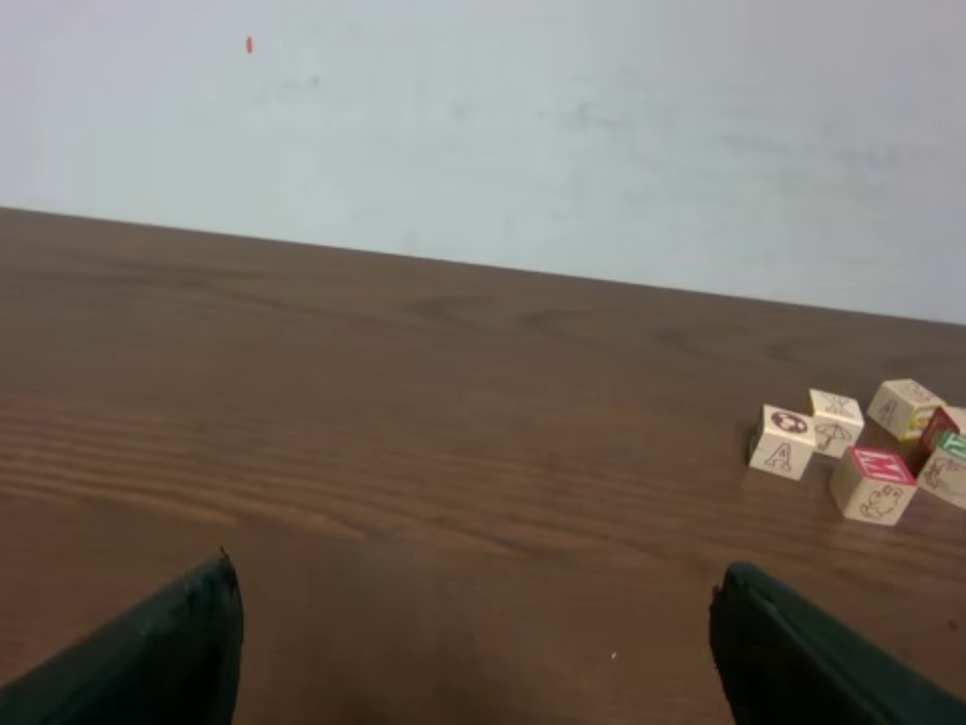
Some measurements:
the red-faced cube @ x=876, y=484 horizontal side vs hand	right
the green-faced cube @ x=958, y=468 lateral position vs fingertips (centimetres; count right as positive)	+28.6
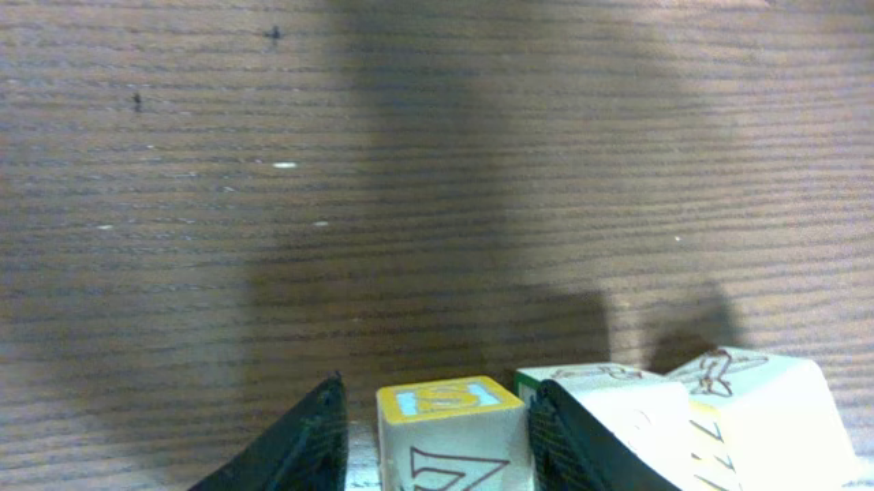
the green-edged cream block @ x=600, y=401 horizontal side vs hand	right
the yellow-topped block @ x=451, y=426 lateral position vs fingertips (centimetres; use signs: + is right)	+0.3
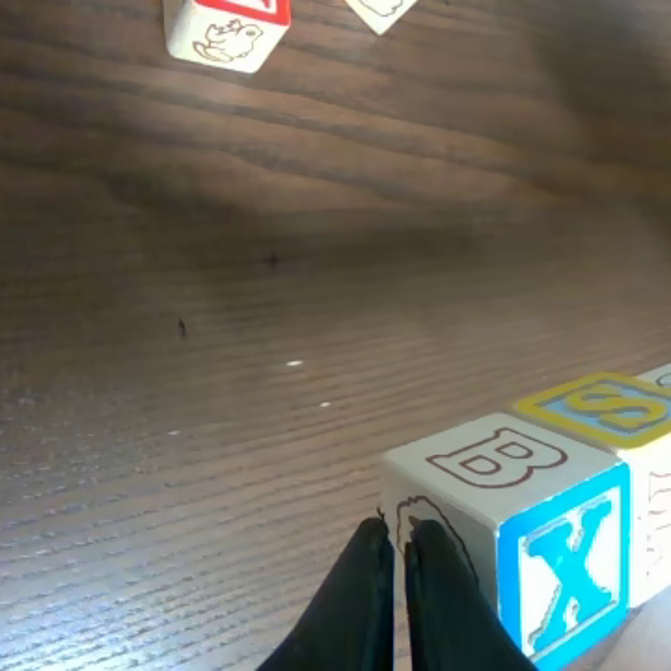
the red-faced cube horizontal side vs hand	left
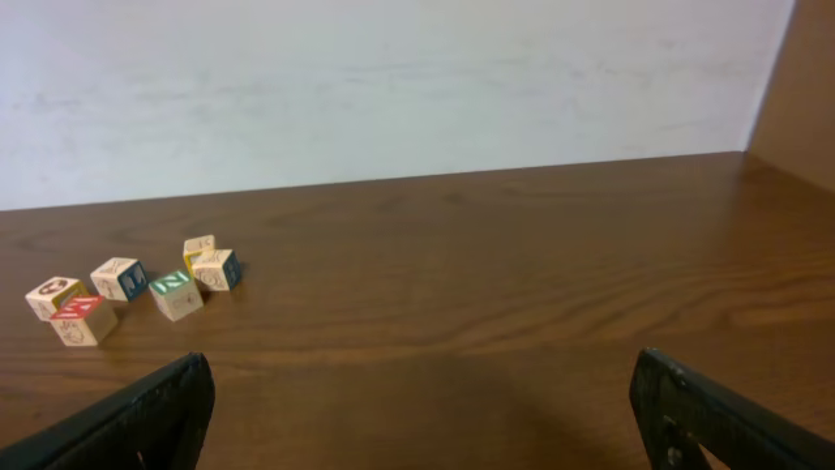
the red-faced cube @ x=82, y=317 horizontal side vs hand	left
